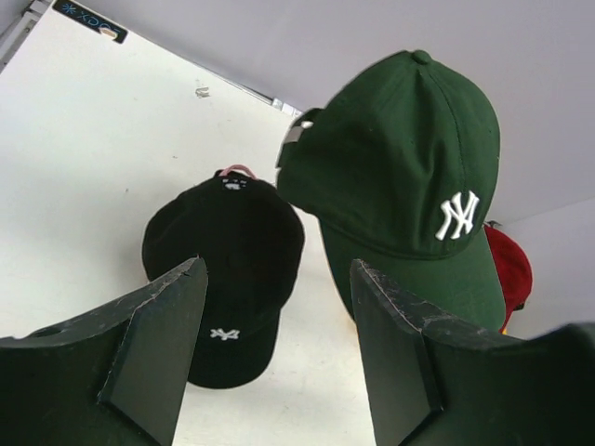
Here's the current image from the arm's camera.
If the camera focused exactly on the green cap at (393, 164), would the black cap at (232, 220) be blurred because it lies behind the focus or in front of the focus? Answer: behind the focus
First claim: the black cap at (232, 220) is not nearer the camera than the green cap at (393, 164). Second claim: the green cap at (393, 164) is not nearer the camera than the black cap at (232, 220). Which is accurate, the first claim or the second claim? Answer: the first claim
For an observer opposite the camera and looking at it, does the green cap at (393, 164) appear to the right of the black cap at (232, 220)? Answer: no
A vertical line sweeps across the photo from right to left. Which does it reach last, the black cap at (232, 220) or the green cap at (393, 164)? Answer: the black cap
